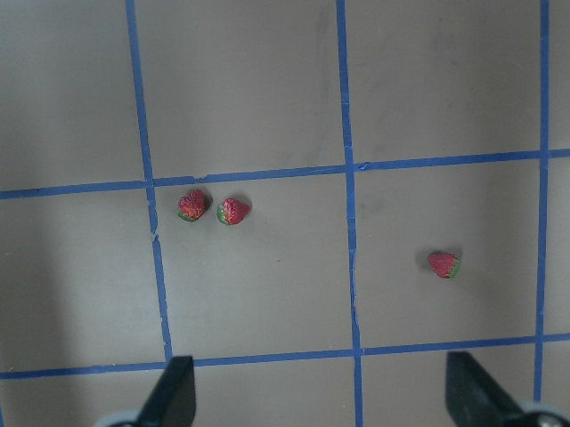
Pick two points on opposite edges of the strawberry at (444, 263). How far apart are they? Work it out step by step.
Actual span ~ 3.0 cm
Edge pixels: (444, 253), (444, 277)
Span in pixels = 277 - 253 = 24 px
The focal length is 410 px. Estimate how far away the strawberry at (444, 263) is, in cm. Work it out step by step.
Depth = focal length * actual span / span in pixels = 410 * 3.0 / 24 = 51.2 cm
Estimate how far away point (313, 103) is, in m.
0.490
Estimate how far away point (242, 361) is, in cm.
53.6
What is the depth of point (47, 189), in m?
0.504
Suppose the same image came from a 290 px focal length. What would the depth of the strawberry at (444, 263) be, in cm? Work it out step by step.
Depth = focal length * actual span / span in pixels = 290 * 3.0 / 24 = 36.2 cm
